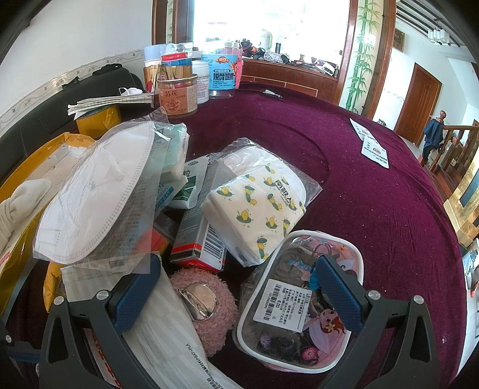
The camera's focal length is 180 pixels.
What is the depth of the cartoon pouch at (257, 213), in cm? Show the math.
Actual span ≈ 5.3 cm
Endpoints: (233, 179), (278, 244)
Span in the image = √((278 − 233)² + (244 − 179)²) = 79 px
Distance from the camera = focal length × actual span ÷ span in the image = 180 × 5.3 ÷ 79 = 12.1 cm
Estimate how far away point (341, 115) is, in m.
0.445
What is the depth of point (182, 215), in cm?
14.5
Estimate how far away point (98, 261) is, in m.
0.080
